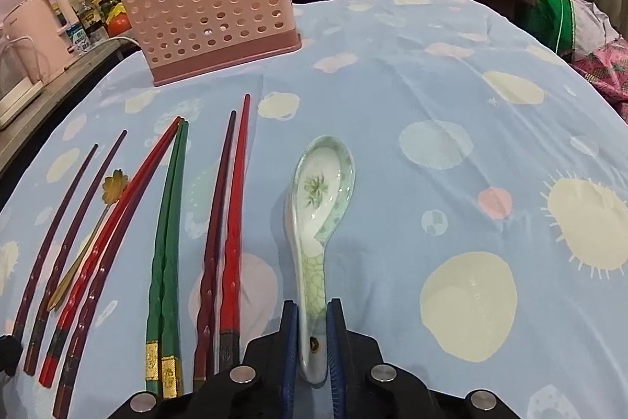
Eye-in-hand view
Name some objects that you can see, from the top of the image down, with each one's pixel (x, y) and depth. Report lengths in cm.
1. gold metal spoon: [114, 185]; 21.0 cm
2. red chopstick: [229, 347]; 12.5 cm
3. red chopstick: [203, 369]; 11.9 cm
4. green chopstick: [163, 376]; 11.9 cm

